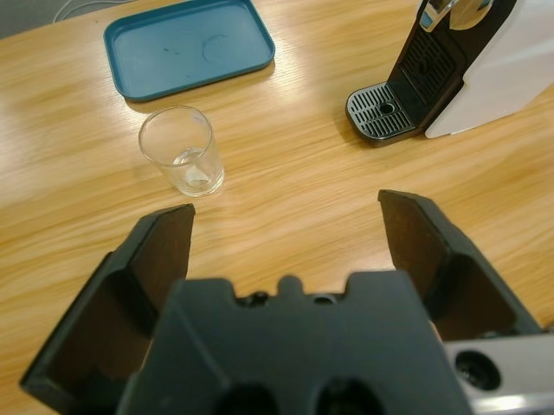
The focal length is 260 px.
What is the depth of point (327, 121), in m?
0.37
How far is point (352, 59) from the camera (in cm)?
40.5
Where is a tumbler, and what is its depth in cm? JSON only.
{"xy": [180, 150], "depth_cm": 34.3}
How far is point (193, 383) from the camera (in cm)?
4.2
